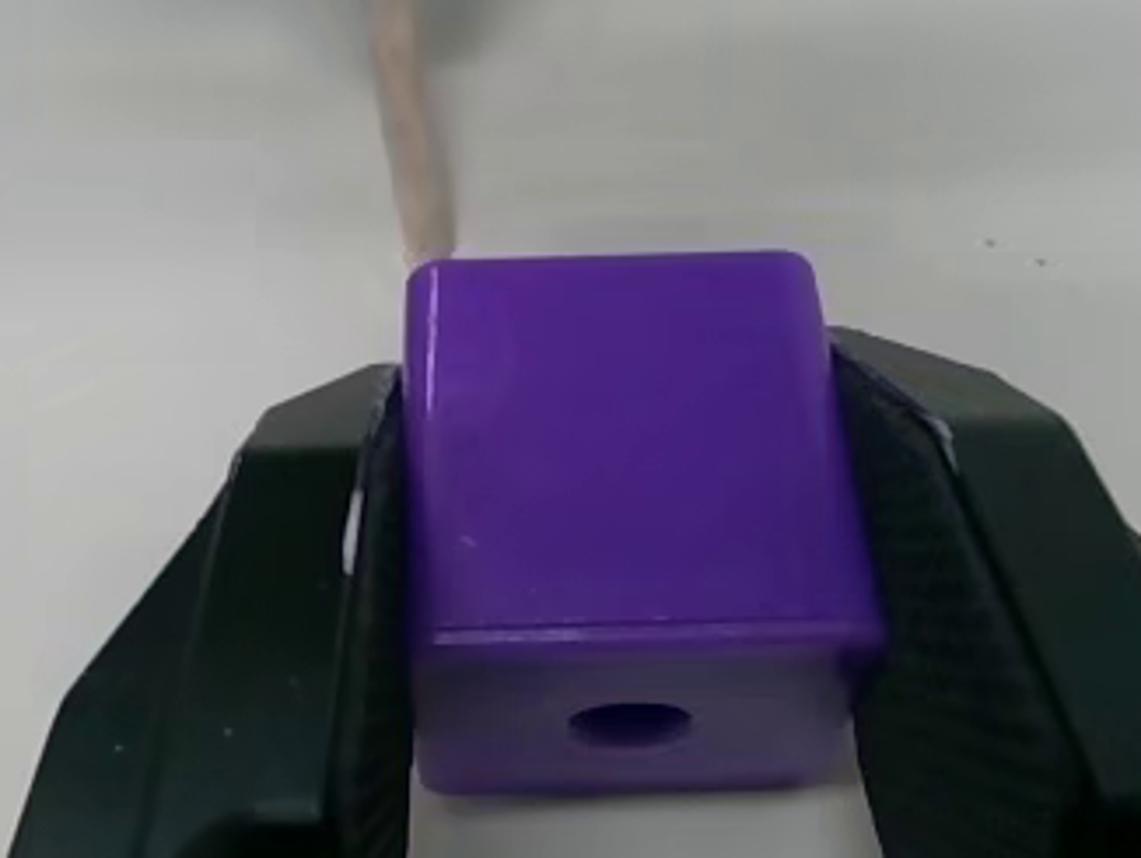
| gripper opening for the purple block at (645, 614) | 1.0 in. |
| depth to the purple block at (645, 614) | 3.0 in. |
